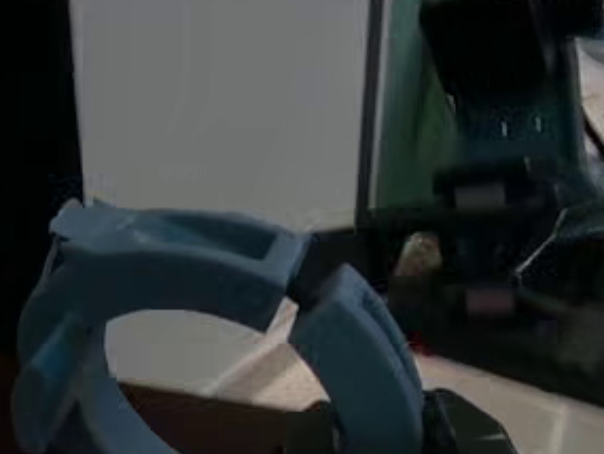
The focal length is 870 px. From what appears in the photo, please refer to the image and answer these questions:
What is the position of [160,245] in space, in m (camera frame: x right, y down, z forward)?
(-0.016, 0.002, 0.099)

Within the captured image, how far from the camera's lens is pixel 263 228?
0.335ft

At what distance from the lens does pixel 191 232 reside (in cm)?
10.2

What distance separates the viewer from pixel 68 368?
105mm

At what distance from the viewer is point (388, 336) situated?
0.321 feet

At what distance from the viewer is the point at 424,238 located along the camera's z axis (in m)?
0.315

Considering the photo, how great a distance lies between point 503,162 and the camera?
31.4 cm

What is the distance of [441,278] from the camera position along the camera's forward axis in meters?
0.314

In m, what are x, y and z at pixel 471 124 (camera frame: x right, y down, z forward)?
(0.061, -0.037, 0.319)

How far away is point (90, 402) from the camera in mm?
112

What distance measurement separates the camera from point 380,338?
0.096 m

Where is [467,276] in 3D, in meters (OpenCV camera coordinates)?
(0.059, 0.018, 0.312)
